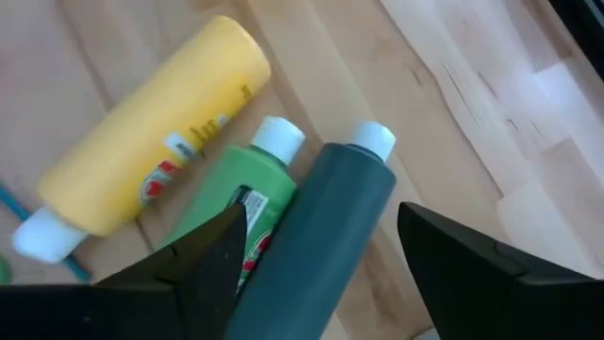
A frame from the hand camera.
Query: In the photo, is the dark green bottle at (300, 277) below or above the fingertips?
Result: Below
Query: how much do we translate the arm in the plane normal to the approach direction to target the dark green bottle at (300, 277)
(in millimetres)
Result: Left: 11 mm, down: 50 mm
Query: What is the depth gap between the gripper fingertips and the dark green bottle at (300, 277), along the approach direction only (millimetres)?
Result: 29 mm
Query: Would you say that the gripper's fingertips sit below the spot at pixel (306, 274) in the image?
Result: No
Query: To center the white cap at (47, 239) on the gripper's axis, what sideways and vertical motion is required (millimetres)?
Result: Left: 141 mm, down: 34 mm
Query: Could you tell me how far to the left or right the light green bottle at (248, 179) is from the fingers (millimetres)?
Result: Left: 37 mm
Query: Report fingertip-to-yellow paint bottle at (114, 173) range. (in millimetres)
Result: 116 mm
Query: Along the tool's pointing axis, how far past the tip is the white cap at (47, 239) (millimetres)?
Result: 38 mm
